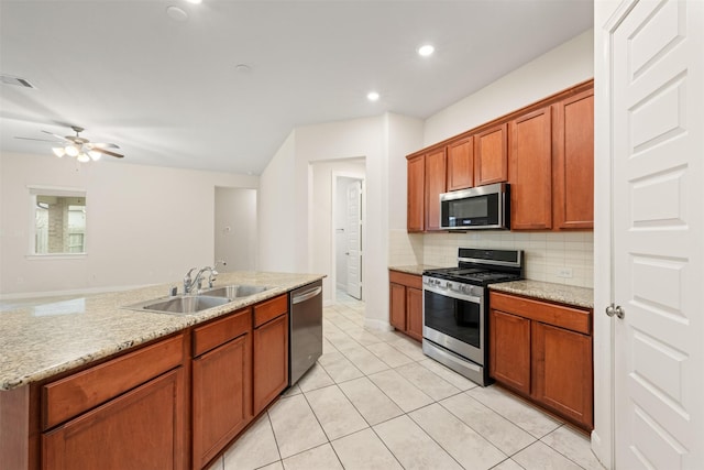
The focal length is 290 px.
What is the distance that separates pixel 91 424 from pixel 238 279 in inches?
64.6

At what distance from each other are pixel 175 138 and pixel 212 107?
5.57ft

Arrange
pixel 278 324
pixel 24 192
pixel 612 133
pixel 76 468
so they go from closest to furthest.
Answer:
pixel 76 468 < pixel 612 133 < pixel 278 324 < pixel 24 192

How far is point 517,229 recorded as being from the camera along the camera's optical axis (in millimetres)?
2602

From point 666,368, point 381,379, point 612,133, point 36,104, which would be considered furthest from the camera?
point 36,104

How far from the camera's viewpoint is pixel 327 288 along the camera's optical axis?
5.39m

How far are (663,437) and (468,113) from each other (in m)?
3.29

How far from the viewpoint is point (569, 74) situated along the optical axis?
2521 mm

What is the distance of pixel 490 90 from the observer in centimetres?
326

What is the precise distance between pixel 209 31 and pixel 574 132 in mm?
2959

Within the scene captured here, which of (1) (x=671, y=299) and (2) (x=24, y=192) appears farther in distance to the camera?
(2) (x=24, y=192)

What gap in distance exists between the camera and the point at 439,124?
3.98m

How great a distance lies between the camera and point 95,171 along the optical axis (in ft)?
20.8

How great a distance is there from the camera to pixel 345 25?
233 centimetres

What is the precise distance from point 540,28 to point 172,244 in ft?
25.9

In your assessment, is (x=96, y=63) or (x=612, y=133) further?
(x=96, y=63)

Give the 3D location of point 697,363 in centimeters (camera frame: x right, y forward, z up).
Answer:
(123, 103, -46)

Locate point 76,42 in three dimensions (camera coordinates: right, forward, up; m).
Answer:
(-2.34, 2.47, 1.64)

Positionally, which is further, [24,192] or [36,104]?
[24,192]

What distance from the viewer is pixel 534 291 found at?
2164mm

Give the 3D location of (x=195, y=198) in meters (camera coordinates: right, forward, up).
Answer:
(-4.00, 7.42, 0.93)

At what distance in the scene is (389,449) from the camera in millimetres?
1764

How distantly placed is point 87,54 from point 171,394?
123 inches
